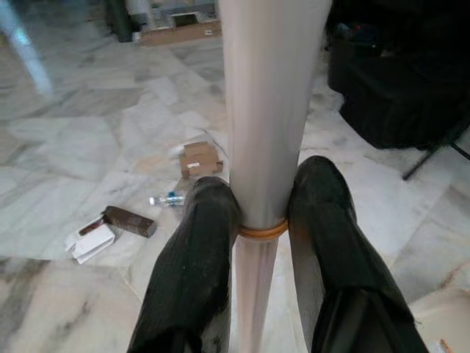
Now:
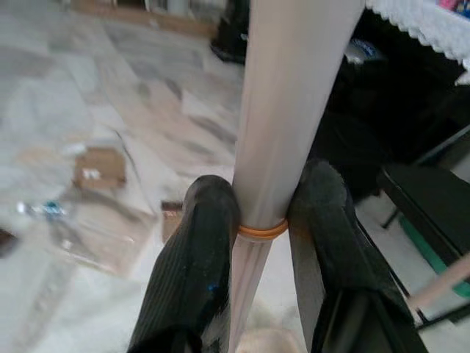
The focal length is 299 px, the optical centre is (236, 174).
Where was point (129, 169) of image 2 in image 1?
[222, 155]
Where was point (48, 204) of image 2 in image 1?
[169, 195]
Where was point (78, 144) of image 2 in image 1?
[177, 146]
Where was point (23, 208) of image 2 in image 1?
[153, 200]
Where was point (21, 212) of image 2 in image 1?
[152, 203]
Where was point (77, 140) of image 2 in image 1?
[176, 143]
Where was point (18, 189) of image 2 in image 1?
[145, 188]
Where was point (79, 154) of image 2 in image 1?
[180, 153]
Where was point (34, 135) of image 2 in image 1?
[144, 147]
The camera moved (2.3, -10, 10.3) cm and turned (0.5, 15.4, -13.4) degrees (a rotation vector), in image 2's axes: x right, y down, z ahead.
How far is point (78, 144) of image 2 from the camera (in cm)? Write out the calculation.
In image 1: (177, 146)
Lens distortion: small
Corrected for the turn = (177, 146) rotated by (-0.5, -15.4, 13.4) degrees = (96, 122)
Parallax in y = 122 - 144 = -22 px
Pixels from centre = 122 - 174 = -52 px
Depth = (focal length * move down - pixels from centre * move ahead) / parallax = (299 * (-10) - (-52) * 10.3) / (-22) = (-2990 - (-535.6)) / (-22) = -2454.4 / (-22) = 111.6 cm
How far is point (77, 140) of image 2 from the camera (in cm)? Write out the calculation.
In image 1: (176, 143)
Lens distortion: small
Corrected for the turn = (176, 143) rotated by (-0.5, -15.4, 13.4) degrees = (96, 119)
Parallax in y = 119 - 140 = -21 px
Pixels from centre = 119 - 174 = -55 px
Depth = (focal length * move down - pixels from centre * move ahead) / parallax = (299 * (-10) - (-55) * 10.3) / (-21) = (-2990 - (-566.5)) / (-21) = -2423.5 / (-21) = 115.4 cm
